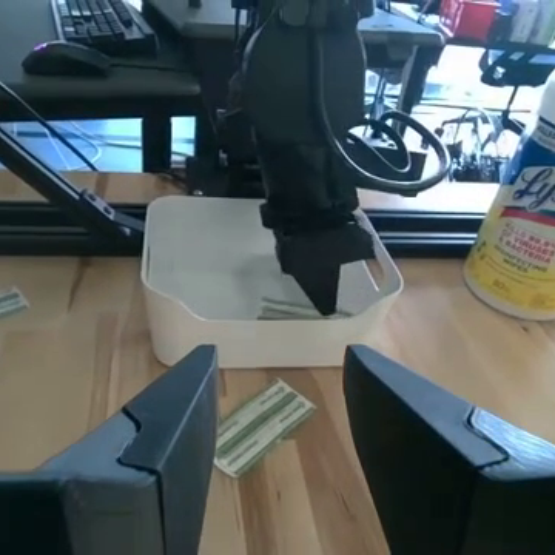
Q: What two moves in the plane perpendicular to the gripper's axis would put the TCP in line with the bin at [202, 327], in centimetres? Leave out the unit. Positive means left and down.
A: 3.9, 10.1
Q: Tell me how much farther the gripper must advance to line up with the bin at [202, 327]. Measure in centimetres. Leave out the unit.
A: 22.6
